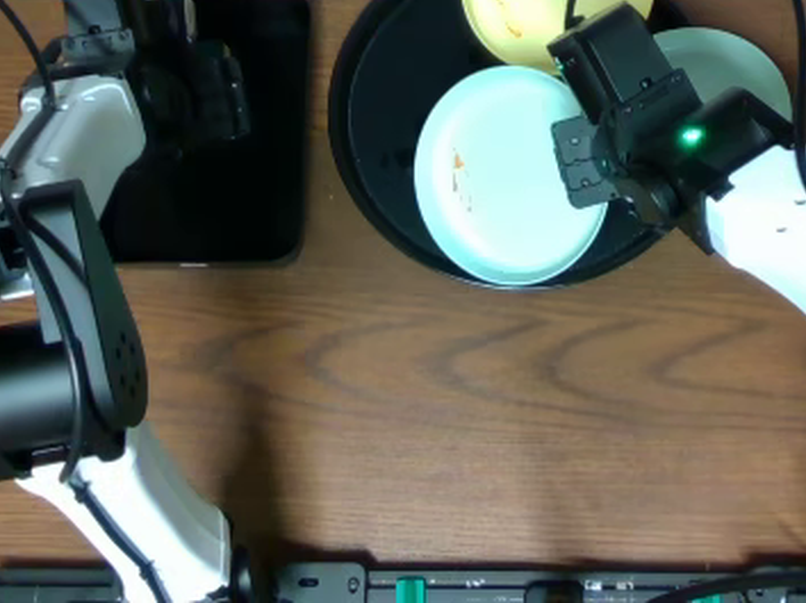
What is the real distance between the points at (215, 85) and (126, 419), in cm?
41.1
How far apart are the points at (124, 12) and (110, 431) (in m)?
0.362
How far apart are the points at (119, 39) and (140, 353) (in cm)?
28.4
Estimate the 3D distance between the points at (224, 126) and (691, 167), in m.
0.448
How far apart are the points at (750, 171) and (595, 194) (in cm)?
21.0
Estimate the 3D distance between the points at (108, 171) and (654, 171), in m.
0.321
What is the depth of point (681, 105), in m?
0.620
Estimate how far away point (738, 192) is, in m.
0.538
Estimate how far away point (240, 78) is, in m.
0.884
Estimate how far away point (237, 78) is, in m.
0.884
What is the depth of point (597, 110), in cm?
64.0
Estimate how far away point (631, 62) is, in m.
0.612
